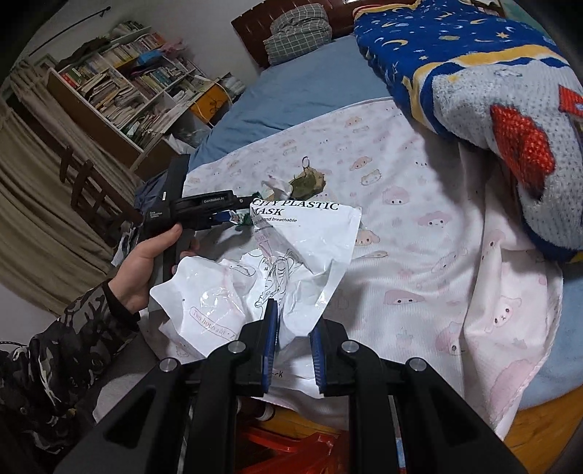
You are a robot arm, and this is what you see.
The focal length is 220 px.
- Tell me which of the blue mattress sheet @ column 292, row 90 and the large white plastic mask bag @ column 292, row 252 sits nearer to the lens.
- The large white plastic mask bag.
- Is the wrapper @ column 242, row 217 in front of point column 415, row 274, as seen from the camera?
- Nope.
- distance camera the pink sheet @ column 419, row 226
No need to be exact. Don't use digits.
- One hundred ninety-nine millimetres.
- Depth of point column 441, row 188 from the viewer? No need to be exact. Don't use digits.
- Two hundred six millimetres.
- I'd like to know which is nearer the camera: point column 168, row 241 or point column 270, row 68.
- Point column 168, row 241.
